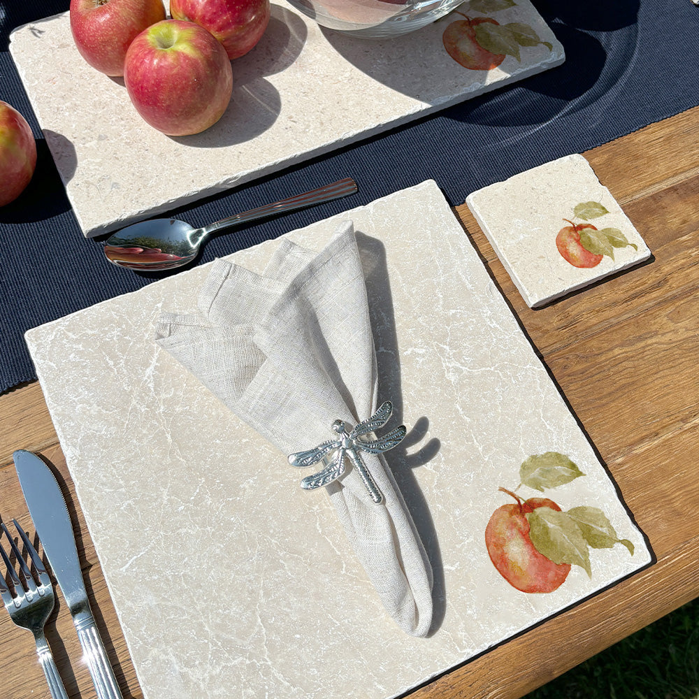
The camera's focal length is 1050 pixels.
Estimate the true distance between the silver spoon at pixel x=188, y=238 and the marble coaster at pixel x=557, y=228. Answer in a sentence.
The estimated distance from the marble coaster at pixel x=557, y=228 to the silver spoon at pixel x=188, y=238 is 27 cm.
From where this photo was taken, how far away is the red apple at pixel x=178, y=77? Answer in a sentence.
The camera sees the red apple at pixel x=178, y=77 at a depth of 72 cm.
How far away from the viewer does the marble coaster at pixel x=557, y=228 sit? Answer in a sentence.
The marble coaster at pixel x=557, y=228 is at a depth of 75 cm.
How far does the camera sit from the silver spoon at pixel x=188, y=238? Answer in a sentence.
Measured from the camera, the silver spoon at pixel x=188, y=238 is 75 cm away.
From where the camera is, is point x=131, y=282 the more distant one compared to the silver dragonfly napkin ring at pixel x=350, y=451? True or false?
true
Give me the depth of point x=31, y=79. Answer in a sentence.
Measured from the camera, point x=31, y=79 is 79 cm away.
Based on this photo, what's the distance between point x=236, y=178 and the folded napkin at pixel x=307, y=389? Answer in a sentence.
The real-world distance between point x=236, y=178 and the folded napkin at pixel x=307, y=389 is approximately 20 cm.
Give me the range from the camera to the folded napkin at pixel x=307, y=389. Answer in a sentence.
From the look of it, the folded napkin at pixel x=307, y=389 is 65 cm from the camera.
